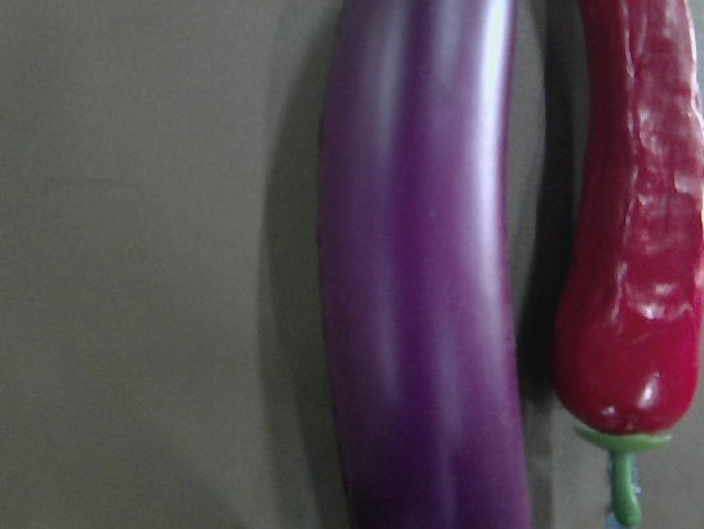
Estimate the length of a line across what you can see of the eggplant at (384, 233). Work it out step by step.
Real span ≈ 4.2 cm
Edges: (319, 236), (505, 230)
Span in pixels = √((505 − 319)² + (236 − 230)²) = 186 px
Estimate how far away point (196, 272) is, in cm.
14.9
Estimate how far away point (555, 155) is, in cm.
17.4
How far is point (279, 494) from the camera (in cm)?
15.1
